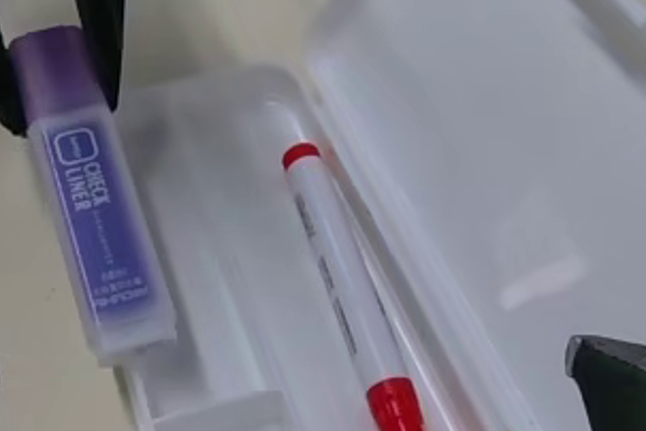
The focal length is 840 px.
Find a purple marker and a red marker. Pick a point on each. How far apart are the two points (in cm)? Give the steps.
Purple marker: at (71, 129), depth ≈ 25.2 cm
Red marker: at (365, 325), depth ≈ 24.6 cm
Gap in the image plane ≈ 10.5 cm
Depth gap = 25.2 - 24.6 = 0.6 cm
Total distance = sqrt(gap in the image plane^2 + depth gap^2) = sqrt(10.5^2 + 0.6^2) = 10.5 cm
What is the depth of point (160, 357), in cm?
25.1
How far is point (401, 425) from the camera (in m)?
0.224
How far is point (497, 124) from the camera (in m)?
0.238
